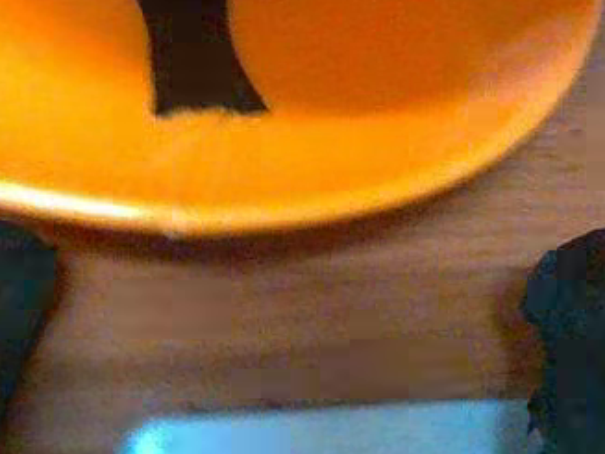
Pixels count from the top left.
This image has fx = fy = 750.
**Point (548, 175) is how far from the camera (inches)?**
5 in

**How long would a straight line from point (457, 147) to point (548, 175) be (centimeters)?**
3 cm

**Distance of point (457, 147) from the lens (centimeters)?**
11 cm

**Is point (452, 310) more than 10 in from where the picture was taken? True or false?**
false

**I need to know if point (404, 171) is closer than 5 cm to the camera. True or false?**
false

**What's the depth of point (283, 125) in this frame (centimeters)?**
11 cm

